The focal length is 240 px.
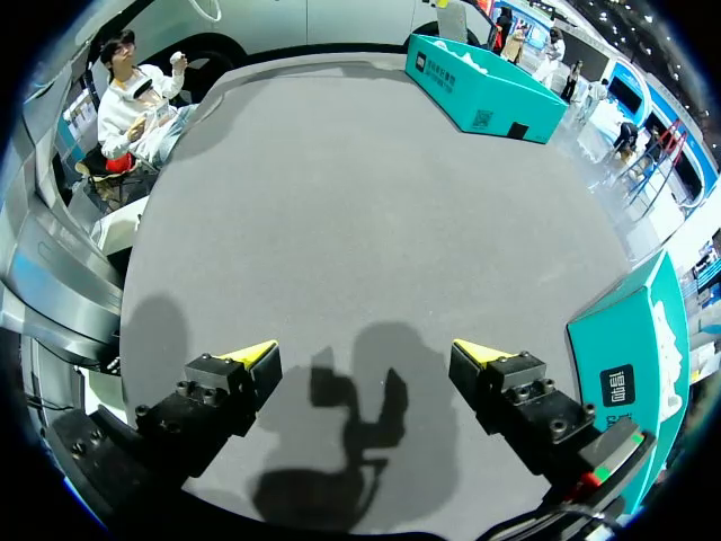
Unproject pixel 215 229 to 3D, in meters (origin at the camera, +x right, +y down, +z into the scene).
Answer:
(-0.197, -0.040, 0.269)

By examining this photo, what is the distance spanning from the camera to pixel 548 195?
0.346 metres

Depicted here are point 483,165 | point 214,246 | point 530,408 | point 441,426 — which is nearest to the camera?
point 530,408

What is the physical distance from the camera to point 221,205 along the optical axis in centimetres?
28.7

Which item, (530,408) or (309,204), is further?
(309,204)

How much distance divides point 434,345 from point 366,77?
25.83 inches

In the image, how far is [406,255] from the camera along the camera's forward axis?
10.57 inches

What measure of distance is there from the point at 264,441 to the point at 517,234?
0.404m

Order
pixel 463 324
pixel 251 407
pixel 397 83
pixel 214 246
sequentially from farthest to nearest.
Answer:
pixel 397 83 > pixel 214 246 > pixel 463 324 > pixel 251 407

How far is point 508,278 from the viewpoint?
0.858 ft

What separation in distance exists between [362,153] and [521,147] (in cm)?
37.6

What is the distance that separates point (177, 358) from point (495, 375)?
0.295m

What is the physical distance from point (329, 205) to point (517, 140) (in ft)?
1.555

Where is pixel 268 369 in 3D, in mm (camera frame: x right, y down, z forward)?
(-45, 51, 97)

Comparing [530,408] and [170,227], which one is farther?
[170,227]

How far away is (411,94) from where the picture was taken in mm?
474

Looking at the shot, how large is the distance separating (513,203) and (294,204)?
0.330m

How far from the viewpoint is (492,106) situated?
1.134 ft

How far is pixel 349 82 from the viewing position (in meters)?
0.487

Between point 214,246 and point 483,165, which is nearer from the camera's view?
point 214,246

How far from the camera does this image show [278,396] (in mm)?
190

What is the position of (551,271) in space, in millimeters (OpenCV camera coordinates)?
(272, 17, 271)

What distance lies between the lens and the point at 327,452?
16.8cm
